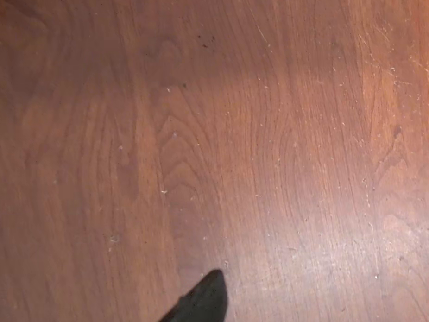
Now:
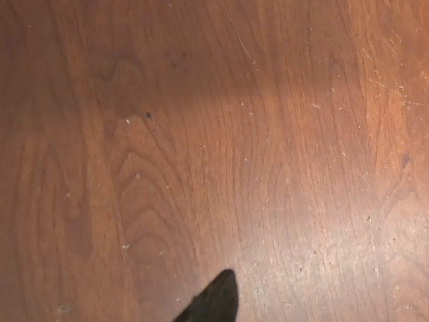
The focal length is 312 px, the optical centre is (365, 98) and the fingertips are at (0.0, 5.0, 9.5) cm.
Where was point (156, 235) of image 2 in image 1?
[188, 183]
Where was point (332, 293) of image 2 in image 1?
[332, 243]
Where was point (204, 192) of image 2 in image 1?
[227, 150]
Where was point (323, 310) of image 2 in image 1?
[324, 257]
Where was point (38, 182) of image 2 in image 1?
[99, 136]
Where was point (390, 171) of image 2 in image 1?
[383, 140]
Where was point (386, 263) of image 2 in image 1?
[379, 219]
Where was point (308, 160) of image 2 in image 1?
[313, 127]
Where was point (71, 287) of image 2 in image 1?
[121, 222]
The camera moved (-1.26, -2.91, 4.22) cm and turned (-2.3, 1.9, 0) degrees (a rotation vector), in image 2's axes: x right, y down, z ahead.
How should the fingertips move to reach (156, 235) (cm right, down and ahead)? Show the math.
Same point in image 1: (188, 183)
Lens distortion: small
With the camera's turn undone = (188, 183) rotated by (2.3, -1.9, 0) degrees = (176, 171)
Parallax in y = 171 - 235 = -64 px
Pixels from centre = 171 - 98 = 73 px
Depth = (focal length * move down - pixels from centre * move ahead) / parallax = (312 * (-2.91) - 73 * 4.22) / (-64) = (-907.92 - 308.06) / (-64) = -1215.98 / (-64) = 19.0 cm
Right of the camera ≈ -12.8 cm
Down from the camera ≈ 7.8 cm
From the fingertips = (right, down, depth) - fingertips = (-12.8, 7.8, 19.0) - (0.0, 5.0, 9.5) = (-12.8, 2.8, 9.5) cm
Between the fingers? no
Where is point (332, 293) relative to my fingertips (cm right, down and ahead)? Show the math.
Same point in image 1: (332, 243)
Lens distortion: small
With the camera's turn undone = (332, 243) rotated by (2.3, -1.9, 0) degrees = (322, 229)
Parallax in y = 229 - 293 = -64 px
Pixels from centre = 229 - 98 = 131 px
Depth = (focal length * move down - pixels from centre * move ahead) / parallax = (312 * (-2.91) - 131 * 4.22) / (-64) = (-907.92 - 552.82) / (-64) = -1460.74 / (-64) = 22.8 cm
Right of the camera ≈ -2.4 cm
Down from the camera ≈ 13.4 cm
From the fingertips = (right, down, depth) - fingertips = (-2.4, 13.4, 22.8) - (0.0, 5.0, 9.5) = (-2.4, 8.4, 13.3) cm
Between the fingers? no
